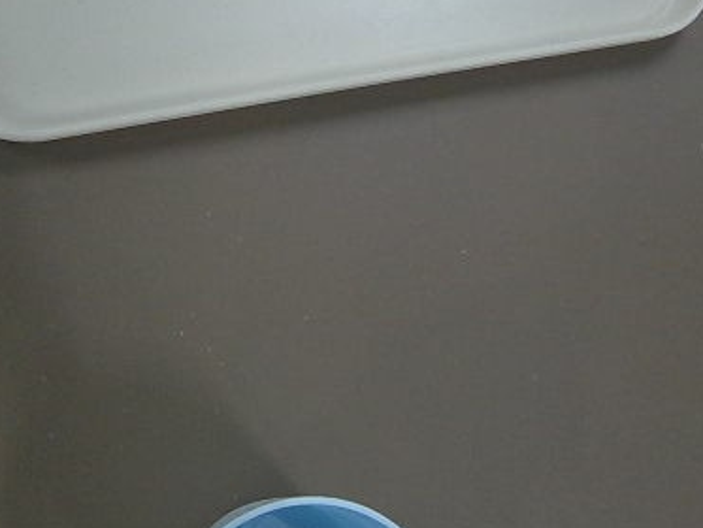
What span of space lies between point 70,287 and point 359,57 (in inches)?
5.27

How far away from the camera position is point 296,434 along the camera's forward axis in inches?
12.04

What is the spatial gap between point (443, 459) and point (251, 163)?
126 millimetres

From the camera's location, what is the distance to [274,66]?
0.321 meters

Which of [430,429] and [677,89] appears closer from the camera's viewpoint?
[430,429]

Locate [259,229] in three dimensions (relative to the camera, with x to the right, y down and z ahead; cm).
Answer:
(-3.3, -1.3, 31.3)

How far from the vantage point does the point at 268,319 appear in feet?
1.014

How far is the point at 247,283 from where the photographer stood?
30.9 cm

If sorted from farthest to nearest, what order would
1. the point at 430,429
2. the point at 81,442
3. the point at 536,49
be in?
the point at 536,49 > the point at 430,429 > the point at 81,442

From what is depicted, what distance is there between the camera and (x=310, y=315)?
312mm

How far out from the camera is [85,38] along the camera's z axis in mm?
308

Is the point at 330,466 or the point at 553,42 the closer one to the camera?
the point at 330,466

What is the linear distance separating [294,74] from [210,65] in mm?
31

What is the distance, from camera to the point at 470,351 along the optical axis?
0.323 metres

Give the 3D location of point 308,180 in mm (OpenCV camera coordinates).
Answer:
(-16, -31, 319)

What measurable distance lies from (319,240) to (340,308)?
2.6 centimetres

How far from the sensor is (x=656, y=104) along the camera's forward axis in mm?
354

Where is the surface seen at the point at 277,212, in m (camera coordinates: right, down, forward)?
(-0.026, -0.019, 0.315)

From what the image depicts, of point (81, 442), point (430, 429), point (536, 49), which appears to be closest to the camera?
point (81, 442)

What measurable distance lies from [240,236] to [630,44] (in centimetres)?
17.9

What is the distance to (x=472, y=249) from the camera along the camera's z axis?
1.078ft

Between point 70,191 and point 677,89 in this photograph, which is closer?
point 70,191

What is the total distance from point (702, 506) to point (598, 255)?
0.328ft
